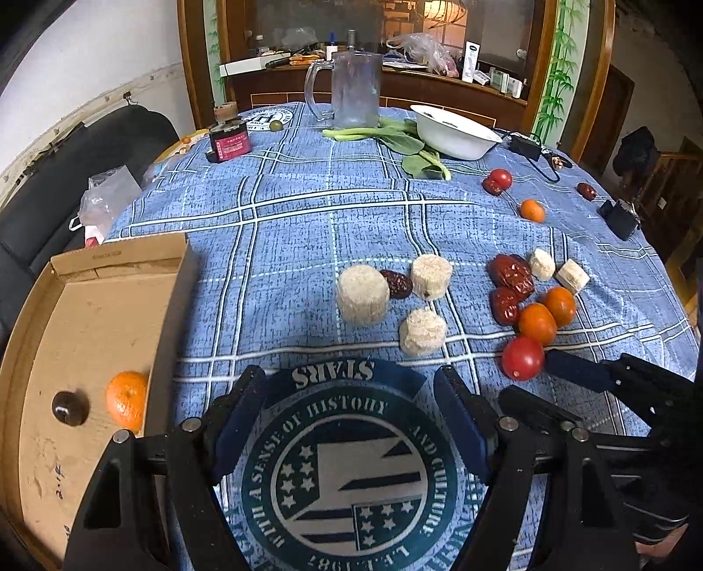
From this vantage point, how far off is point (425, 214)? 23.5 centimeters.
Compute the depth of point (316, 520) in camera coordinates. 10.4 centimeters.
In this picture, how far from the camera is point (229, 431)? 7.3 centimeters.
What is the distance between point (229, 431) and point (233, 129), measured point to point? 37.3 centimeters.
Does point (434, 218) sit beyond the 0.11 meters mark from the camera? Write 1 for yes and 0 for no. 1
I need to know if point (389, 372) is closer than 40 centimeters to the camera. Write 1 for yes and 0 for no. 1
